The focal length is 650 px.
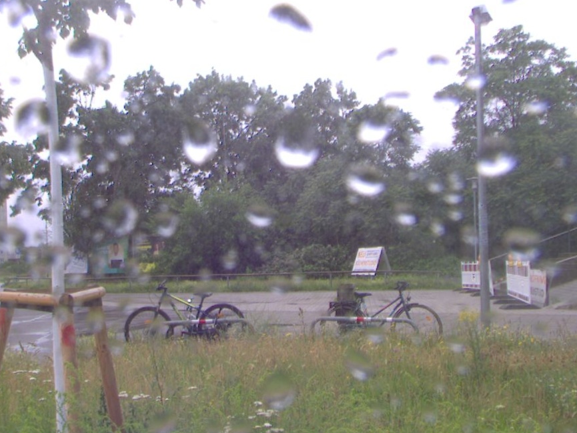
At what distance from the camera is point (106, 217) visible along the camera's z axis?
47.8m

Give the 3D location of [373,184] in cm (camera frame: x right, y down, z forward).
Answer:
(520, -186, 4167)

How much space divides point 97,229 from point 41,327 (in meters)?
35.6

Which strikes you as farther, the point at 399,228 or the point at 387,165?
the point at 387,165

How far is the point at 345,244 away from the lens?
4481 cm

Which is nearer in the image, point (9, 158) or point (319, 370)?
point (319, 370)

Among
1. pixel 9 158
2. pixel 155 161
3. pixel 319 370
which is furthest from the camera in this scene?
pixel 155 161

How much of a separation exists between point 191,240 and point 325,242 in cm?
917

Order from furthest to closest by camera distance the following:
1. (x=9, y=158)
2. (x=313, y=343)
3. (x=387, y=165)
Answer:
(x=387, y=165) > (x=9, y=158) > (x=313, y=343)

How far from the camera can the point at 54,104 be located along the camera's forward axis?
10.9 ft

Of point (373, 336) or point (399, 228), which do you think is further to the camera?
point (399, 228)

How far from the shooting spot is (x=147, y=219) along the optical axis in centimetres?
4749

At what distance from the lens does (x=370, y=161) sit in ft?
156

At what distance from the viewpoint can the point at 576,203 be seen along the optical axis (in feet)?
128

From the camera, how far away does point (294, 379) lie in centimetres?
644

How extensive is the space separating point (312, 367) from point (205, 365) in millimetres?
1229

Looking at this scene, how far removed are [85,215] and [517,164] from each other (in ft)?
99.1

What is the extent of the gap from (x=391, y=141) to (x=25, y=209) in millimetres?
27212

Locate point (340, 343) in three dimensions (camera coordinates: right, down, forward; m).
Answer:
(0.68, 1.61, 8.63)

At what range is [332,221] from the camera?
137 feet

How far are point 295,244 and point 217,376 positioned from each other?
3746cm

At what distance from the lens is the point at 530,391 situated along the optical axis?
18.2ft

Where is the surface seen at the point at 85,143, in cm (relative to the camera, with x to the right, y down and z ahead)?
(-1539, -533, 4888)
